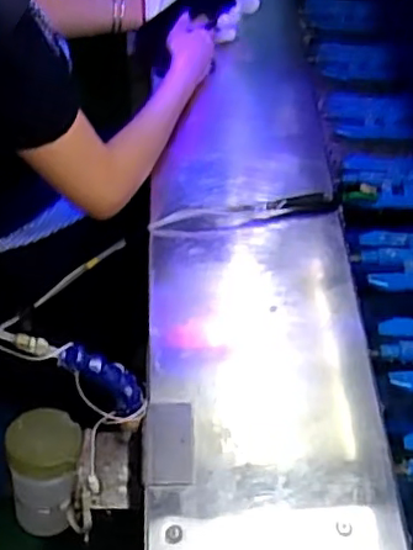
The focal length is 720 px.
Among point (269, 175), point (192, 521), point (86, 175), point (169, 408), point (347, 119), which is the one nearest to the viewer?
point (192, 521)

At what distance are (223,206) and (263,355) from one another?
20.9cm

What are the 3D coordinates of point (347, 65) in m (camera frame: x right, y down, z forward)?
(0.226, -0.335, 1.157)

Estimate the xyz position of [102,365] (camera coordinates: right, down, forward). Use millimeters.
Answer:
(-91, 80, 634)

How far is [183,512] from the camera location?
65.0cm

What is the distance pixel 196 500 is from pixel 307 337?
221mm

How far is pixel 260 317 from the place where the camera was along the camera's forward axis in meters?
0.800

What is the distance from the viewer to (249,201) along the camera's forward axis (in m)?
0.888

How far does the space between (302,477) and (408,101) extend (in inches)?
26.84

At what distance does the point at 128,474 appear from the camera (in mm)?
734

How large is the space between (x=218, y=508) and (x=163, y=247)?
33.7 cm

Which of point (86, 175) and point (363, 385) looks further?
point (86, 175)

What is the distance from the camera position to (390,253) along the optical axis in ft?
2.953

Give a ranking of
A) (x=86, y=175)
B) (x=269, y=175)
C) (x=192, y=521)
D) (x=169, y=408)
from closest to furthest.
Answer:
1. (x=192, y=521)
2. (x=169, y=408)
3. (x=86, y=175)
4. (x=269, y=175)

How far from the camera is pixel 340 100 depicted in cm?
110.8

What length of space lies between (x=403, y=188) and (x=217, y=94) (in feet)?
1.046

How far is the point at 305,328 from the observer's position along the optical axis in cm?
78.6

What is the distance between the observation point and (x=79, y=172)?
0.803 meters

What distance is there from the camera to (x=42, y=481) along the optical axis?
69.4 cm

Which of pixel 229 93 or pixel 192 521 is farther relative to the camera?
pixel 229 93

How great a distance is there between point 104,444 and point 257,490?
0.180 metres

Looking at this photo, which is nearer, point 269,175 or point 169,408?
point 169,408

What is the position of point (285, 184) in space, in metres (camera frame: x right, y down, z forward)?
(0.103, -0.117, 0.929)
